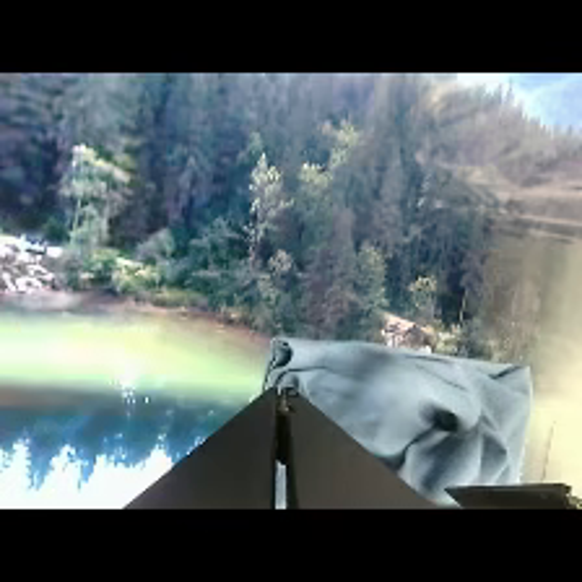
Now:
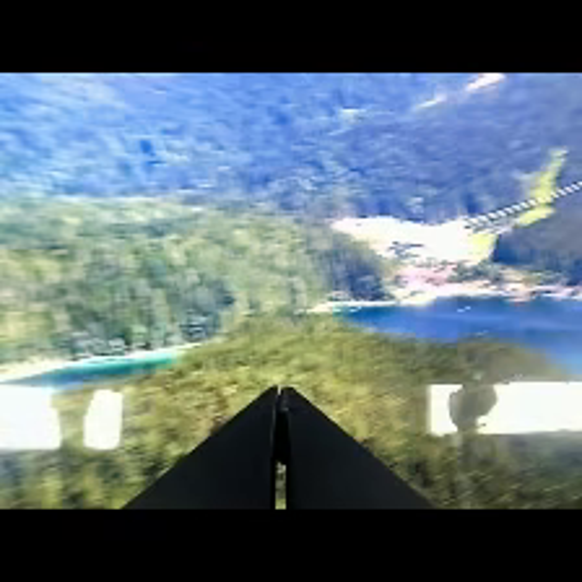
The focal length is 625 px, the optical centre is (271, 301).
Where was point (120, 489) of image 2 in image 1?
out of view
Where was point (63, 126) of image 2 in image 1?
out of view
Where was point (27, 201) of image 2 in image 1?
out of view
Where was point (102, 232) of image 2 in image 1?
out of view
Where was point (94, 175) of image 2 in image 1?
out of view
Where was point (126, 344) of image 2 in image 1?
out of view
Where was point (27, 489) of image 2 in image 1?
out of view
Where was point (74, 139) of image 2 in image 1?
out of view
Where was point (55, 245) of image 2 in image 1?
out of view
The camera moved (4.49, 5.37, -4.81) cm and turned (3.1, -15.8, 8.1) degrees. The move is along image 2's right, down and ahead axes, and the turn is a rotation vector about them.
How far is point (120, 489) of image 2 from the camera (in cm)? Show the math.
In image 1: out of view, so can't triangulate
Depth by eye ≈ 45.4 cm
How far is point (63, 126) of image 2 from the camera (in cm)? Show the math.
In image 1: out of view, so can't triangulate
Depth by eye ≈ 43.1 cm
